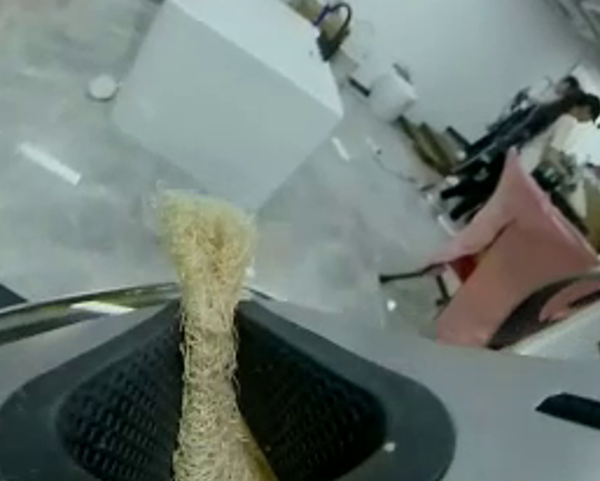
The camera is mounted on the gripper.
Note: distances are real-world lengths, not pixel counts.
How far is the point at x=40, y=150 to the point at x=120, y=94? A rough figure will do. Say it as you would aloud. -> three hundred ninety-nine millimetres
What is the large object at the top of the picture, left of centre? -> A plain white box or block
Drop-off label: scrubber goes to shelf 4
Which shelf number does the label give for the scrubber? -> Shelf 4
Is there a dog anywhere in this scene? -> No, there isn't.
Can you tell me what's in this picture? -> A pale, fibrous loofah-like scrubber sits in front of a dark textured gripper, with a big white box, a pinkish chair-like item and assorted clutter in the room beyond.
